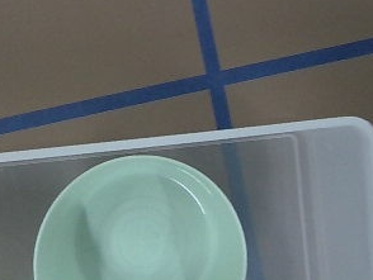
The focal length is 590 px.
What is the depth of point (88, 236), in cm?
37.5
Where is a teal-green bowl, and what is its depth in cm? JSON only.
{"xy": [138, 255], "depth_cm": 37.5}
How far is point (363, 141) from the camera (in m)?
0.292
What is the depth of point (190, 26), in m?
0.385
